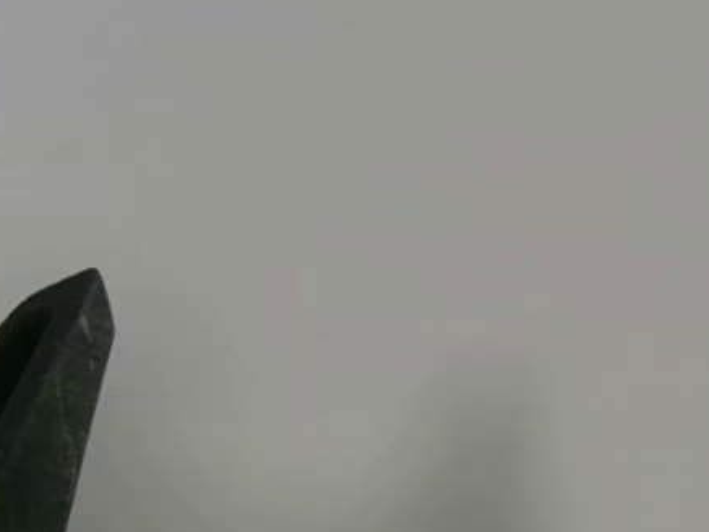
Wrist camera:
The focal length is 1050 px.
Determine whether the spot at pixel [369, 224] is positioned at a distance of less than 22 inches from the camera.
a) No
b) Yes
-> b
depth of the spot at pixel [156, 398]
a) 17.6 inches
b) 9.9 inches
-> b
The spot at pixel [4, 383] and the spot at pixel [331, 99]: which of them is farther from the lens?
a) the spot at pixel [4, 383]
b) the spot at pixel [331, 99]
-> b
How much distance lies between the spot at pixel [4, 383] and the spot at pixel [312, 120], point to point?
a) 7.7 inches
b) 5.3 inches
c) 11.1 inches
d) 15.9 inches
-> a
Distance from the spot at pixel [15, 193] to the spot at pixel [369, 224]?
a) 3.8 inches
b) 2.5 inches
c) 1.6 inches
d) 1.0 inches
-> a
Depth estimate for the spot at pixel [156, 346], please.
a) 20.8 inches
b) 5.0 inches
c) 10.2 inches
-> c
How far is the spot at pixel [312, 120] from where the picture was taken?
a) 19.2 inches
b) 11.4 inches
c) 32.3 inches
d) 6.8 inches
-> b
